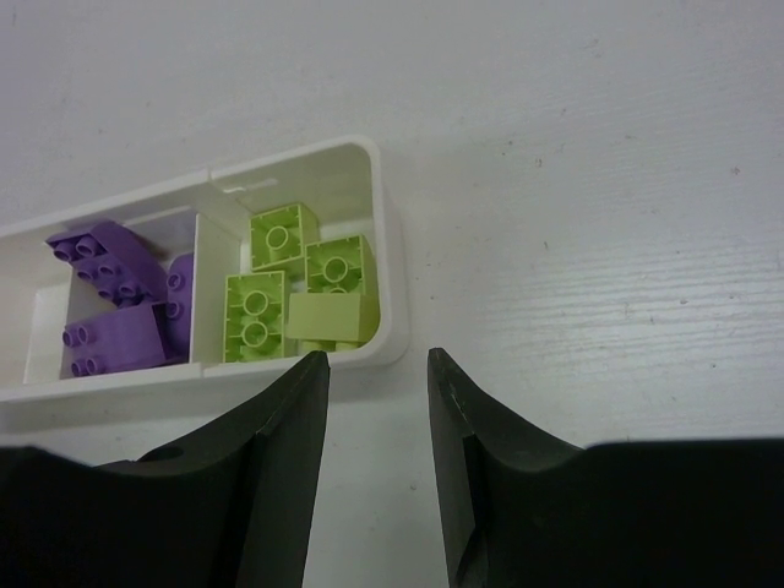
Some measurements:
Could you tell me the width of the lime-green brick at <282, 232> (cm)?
3.5 centimeters
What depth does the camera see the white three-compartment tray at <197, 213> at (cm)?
25.1 centimeters
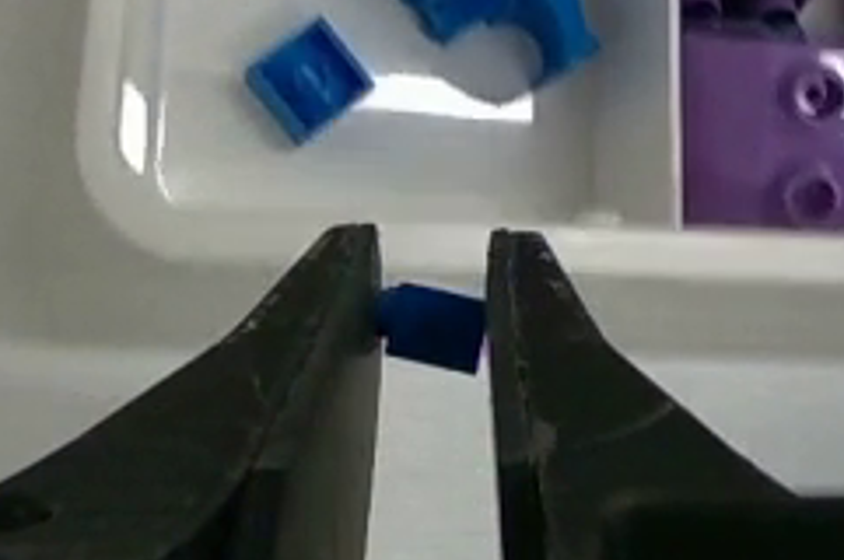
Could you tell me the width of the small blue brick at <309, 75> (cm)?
1.7 centimeters
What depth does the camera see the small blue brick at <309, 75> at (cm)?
23.2 centimeters
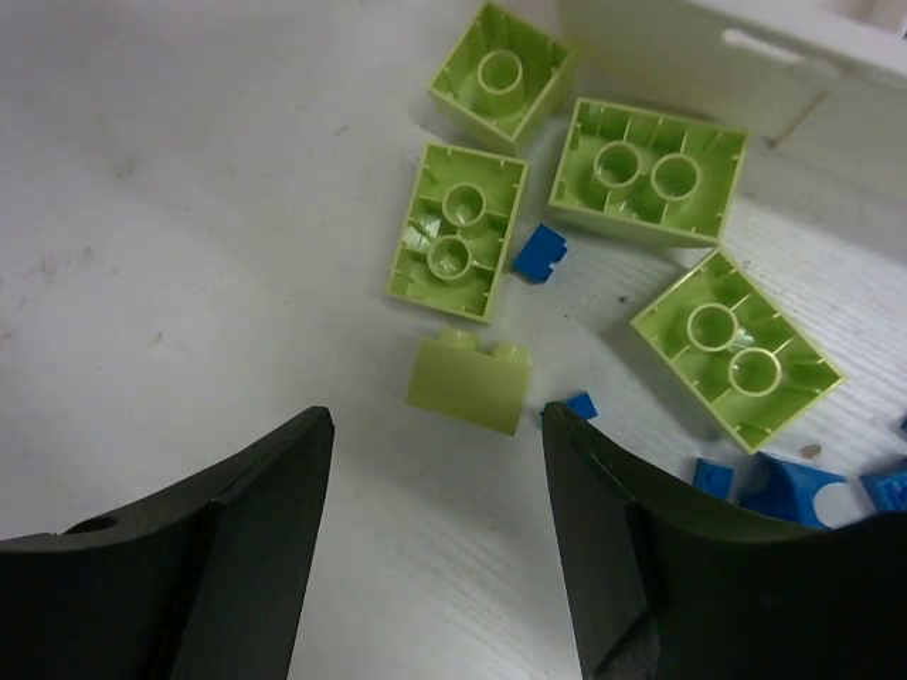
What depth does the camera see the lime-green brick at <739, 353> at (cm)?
14.6 centimeters
